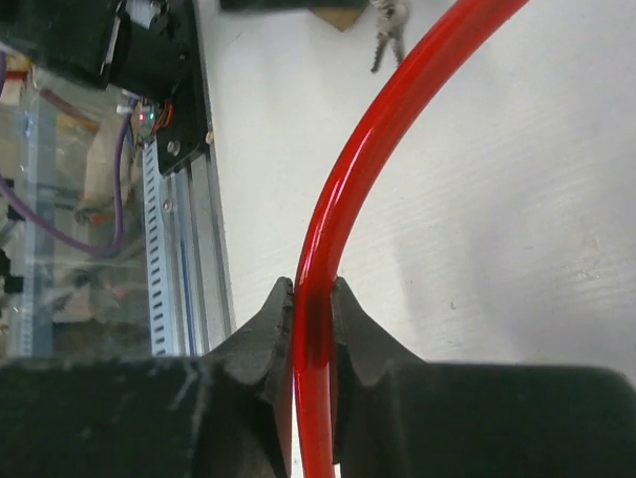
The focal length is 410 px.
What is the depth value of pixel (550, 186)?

Pixel (550, 186) sits about 187 mm away.

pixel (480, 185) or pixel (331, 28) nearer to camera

Pixel (480, 185) is closer.

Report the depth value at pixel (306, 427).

It's about 127 mm away.

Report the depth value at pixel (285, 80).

Around 309 mm.

